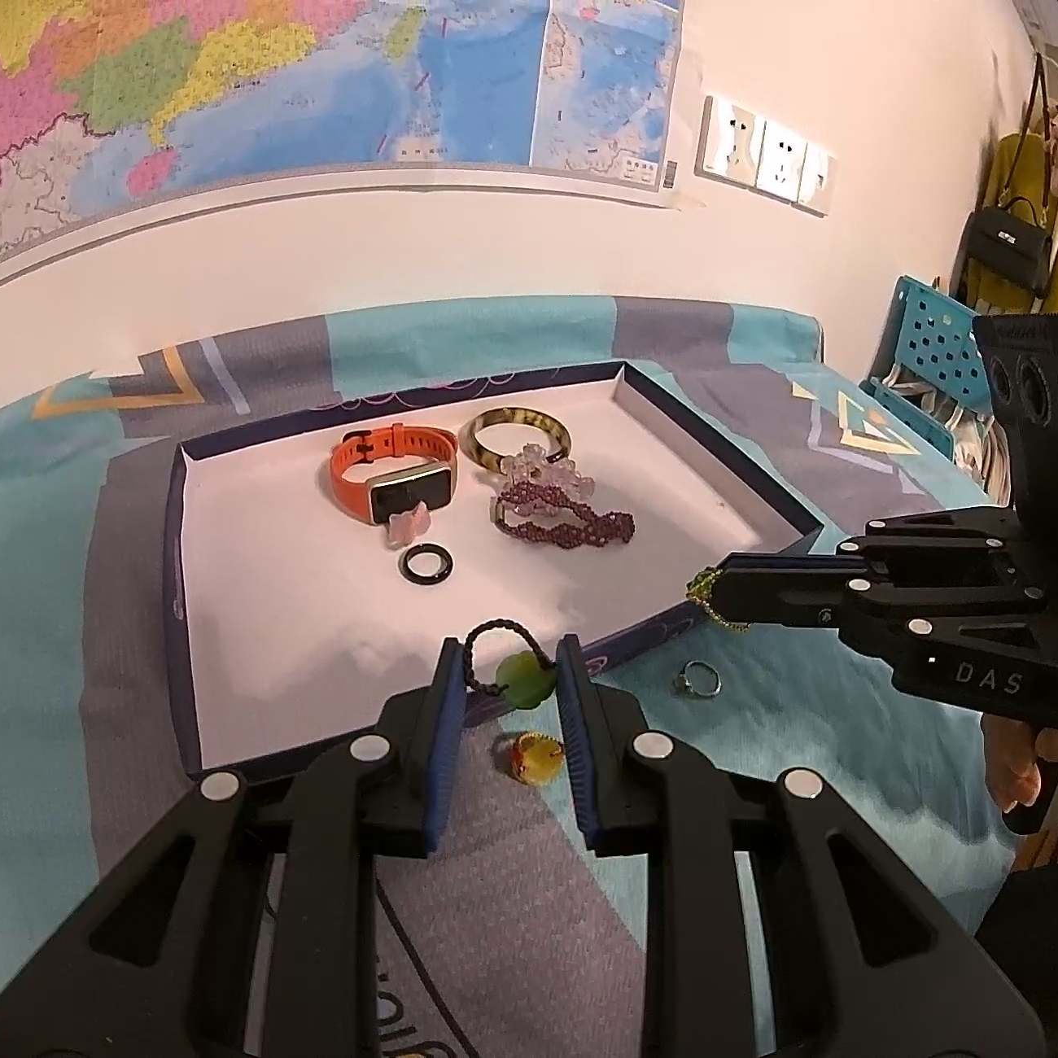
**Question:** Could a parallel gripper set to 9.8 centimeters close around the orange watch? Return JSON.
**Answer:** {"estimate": true}

